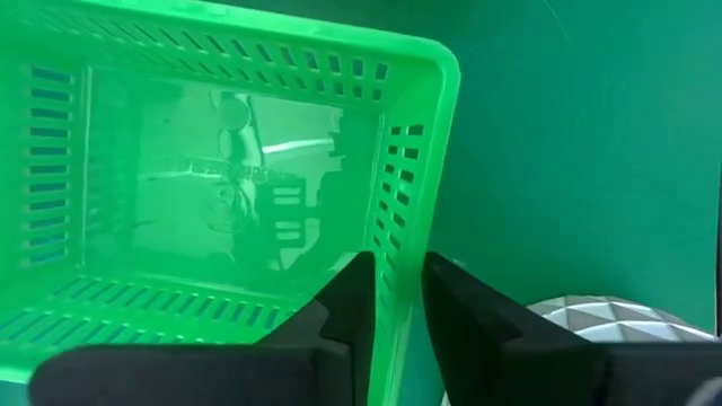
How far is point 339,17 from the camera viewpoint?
14.5cm

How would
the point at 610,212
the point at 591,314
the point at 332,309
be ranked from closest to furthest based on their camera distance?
the point at 332,309
the point at 591,314
the point at 610,212

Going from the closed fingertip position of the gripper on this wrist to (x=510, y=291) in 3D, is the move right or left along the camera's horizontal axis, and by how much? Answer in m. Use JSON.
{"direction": "right", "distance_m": 0.056}

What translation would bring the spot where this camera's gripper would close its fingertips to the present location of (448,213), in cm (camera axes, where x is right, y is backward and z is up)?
(2.7, -4.9, 1.6)

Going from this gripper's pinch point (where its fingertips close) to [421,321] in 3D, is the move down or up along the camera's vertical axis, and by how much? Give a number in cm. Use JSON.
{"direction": "down", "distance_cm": 3.3}

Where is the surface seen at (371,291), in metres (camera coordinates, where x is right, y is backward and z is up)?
(0.002, -0.084, -0.019)

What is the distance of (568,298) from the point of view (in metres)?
0.157

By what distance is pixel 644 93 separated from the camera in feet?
0.495

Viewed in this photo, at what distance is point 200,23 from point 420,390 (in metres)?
0.171

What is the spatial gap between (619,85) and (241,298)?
0.185m

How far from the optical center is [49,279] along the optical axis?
0.149 meters

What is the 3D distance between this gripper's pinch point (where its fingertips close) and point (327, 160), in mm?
62

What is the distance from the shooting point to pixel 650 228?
0.160m

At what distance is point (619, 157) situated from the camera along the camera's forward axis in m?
0.155

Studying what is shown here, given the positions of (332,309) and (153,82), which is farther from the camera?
(153,82)

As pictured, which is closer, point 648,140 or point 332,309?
point 332,309

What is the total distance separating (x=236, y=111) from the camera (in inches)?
5.81

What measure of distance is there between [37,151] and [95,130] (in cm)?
2.1

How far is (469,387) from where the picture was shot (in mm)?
69

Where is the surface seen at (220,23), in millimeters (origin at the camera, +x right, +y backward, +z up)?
(-34, -87, 44)

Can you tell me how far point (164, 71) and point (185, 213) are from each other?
58mm

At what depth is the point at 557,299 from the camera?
0.161m

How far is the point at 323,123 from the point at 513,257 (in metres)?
0.101

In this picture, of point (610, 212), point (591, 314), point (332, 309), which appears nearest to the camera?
point (332, 309)

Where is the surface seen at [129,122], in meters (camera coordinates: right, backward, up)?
(-0.097, -0.150, 0.035)

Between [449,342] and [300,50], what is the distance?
80 millimetres

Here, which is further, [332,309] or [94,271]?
[94,271]
